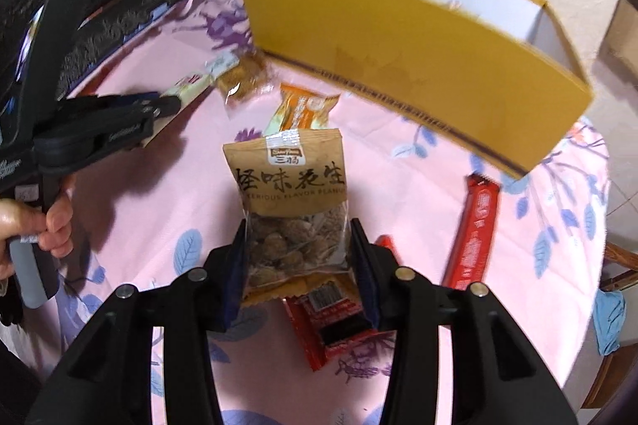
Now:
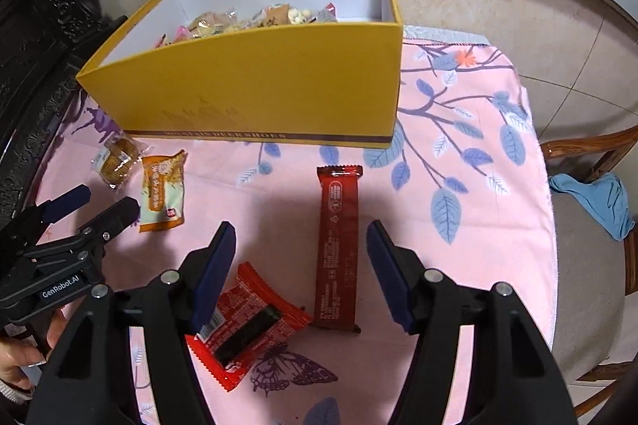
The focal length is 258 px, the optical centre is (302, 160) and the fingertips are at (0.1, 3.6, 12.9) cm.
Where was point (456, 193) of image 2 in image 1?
[551, 241]
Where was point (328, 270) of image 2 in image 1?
[463, 268]
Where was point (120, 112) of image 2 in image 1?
[267, 27]
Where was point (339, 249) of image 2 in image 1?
[478, 252]
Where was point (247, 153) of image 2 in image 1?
[404, 128]
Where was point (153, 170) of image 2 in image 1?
[299, 101]
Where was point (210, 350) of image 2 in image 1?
[314, 325]
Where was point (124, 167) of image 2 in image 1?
[252, 84]
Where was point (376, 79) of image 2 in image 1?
[545, 121]
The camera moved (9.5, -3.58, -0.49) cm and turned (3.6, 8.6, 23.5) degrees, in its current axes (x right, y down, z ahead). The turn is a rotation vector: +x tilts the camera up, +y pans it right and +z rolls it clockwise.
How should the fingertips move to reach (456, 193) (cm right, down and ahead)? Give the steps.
In image 1: (551, 241)
Lens distortion: too large to triangulate
Depth by eye: about 18.0 cm
Right of the camera: about 12.4 cm
Down from the camera: about 2.6 cm
Offset = (right, down, depth) - fingertips = (12.4, 2.6, 18.0) - (0.1, 3.6, 12.9) = (12.3, -1.0, 5.1) cm
Between the fingers? no
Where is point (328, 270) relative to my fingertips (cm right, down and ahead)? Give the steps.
In image 1: (463, 268)
Lens distortion: too large to triangulate
Depth by eye: about 15.8 cm
Right of the camera: about 1.7 cm
Down from the camera: about 7.2 cm
Offset = (right, down, depth) - fingertips = (1.7, 7.2, 15.8) - (0.1, 3.6, 12.9) = (1.6, 3.6, 2.9) cm
Between the fingers? no
